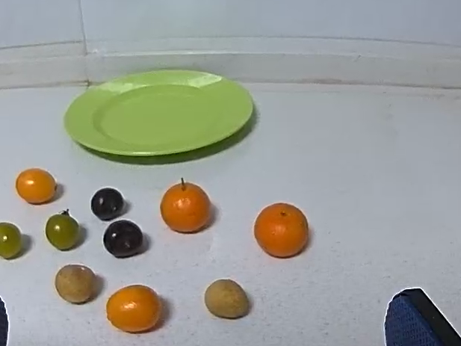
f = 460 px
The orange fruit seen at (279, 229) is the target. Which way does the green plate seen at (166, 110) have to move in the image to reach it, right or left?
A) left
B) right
B)
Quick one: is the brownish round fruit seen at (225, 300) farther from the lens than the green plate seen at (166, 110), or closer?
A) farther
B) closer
B)
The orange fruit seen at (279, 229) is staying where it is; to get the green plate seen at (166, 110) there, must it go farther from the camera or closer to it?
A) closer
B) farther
A)
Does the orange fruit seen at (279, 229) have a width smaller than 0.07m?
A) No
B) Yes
B)
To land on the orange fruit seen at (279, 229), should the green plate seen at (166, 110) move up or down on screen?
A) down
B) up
A)
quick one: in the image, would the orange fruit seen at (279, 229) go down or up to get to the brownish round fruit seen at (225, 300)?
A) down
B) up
A)
